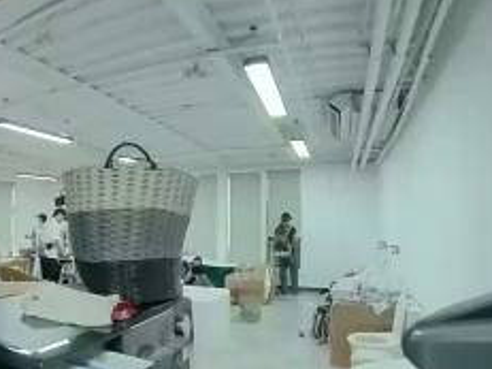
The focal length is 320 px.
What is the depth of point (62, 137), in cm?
415.7
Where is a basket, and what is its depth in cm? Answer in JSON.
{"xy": [130, 212], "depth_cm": 89.5}
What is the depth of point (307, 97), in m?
3.490
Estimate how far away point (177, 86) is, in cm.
336.8
